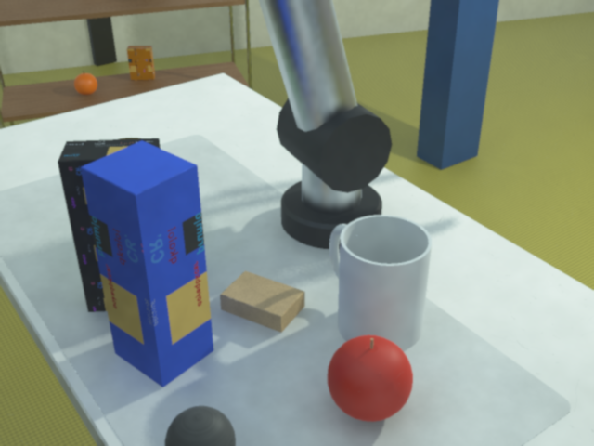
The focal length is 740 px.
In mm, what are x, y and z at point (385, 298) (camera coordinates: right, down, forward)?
(82, 70, 688)

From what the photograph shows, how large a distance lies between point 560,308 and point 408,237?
0.19m

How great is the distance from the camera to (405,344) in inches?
28.53

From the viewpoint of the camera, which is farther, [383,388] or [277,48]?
[277,48]

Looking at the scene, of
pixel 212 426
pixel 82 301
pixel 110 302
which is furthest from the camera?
pixel 82 301

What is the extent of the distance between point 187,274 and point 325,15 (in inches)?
11.60

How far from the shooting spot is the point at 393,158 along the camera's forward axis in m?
2.37

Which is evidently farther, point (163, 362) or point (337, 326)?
point (337, 326)

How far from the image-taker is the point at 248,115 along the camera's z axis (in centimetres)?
120.1

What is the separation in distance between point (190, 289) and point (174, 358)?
70 mm

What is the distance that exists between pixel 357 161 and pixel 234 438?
358 millimetres

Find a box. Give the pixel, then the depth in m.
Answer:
(151,258), 0.616 m

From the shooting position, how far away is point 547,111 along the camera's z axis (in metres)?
2.66

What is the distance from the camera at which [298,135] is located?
2.753 ft

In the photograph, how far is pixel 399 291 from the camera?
68.4cm

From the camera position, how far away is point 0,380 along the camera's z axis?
1544 millimetres

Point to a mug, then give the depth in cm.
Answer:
[381, 285], 68.0 cm

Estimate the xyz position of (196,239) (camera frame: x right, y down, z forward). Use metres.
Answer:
(-0.088, 0.014, 0.650)

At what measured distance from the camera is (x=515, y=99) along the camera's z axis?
275.4 centimetres
